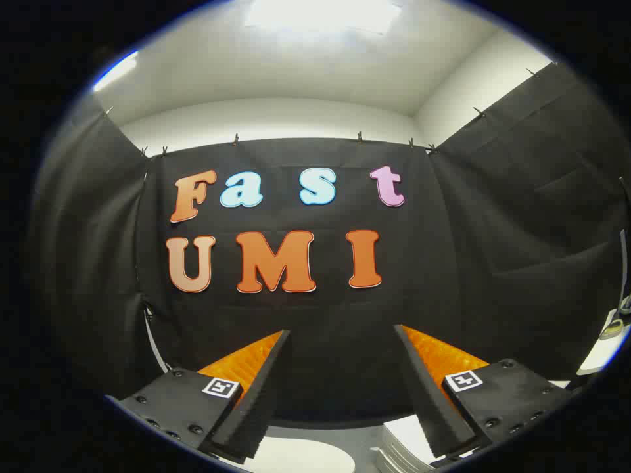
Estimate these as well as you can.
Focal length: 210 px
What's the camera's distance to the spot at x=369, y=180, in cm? approximately 116 cm
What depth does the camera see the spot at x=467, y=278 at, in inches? approximately 37 in
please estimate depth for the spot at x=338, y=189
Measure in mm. approximately 1136 mm
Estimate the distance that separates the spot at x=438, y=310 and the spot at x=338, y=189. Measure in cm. approximately 97 cm
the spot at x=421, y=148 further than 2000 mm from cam no
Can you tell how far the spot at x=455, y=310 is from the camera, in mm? approximately 953 mm
